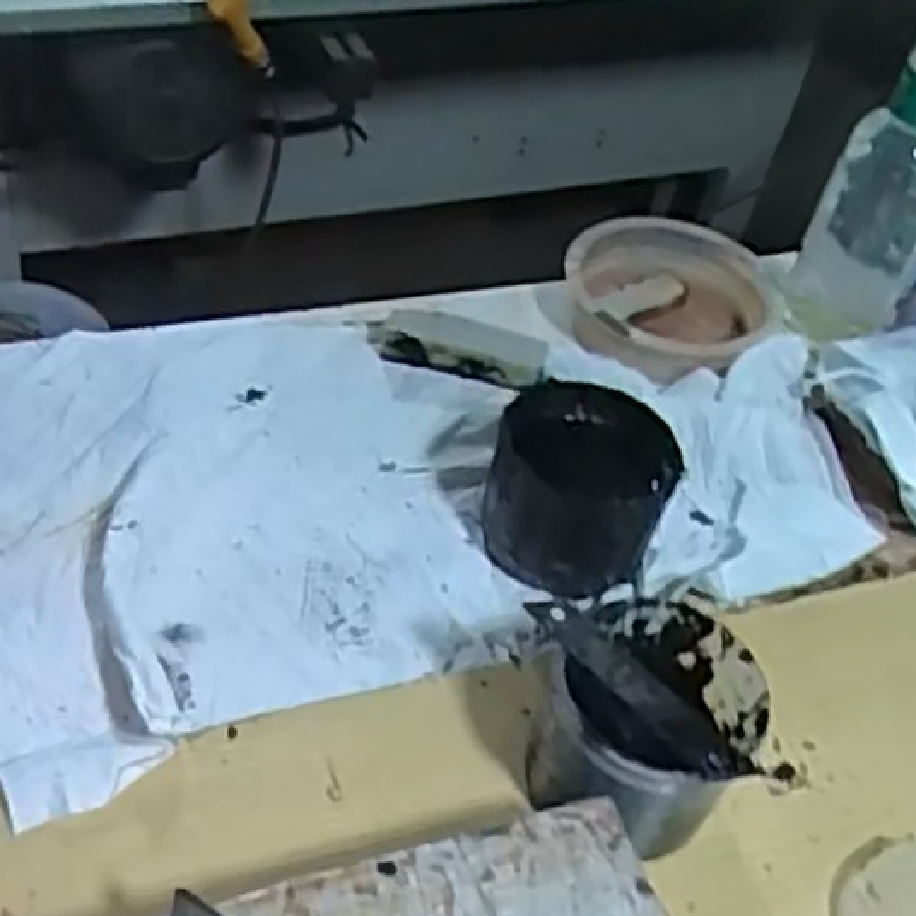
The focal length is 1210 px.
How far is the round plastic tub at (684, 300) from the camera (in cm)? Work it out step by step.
Endpoints: (568, 301), (777, 301)
Real span ≈ 12.7 cm
Span in the image = 777 - 568 = 209 px
Distance from the camera = focal length × real span / span in the image = 1210 × 12.7 / 209 = 73.5 cm
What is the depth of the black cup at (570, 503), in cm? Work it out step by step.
Endpoints: (616, 389), (530, 587)
Real span ≈ 10.6 cm
Span in the image = √((616 - 530)² + (587 - 389)²) = 216 px
Distance from the camera = focal length × real span / span in the image = 1210 × 10.6 / 216 = 59.4 cm
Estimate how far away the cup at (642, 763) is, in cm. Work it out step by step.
Endpoints: (648, 599), (648, 859)
Real span ≈ 10.4 cm
Span in the image = 859 - 599 = 260 px
Distance from the camera = focal length × real span / span in the image = 1210 × 10.4 / 260 = 48.4 cm
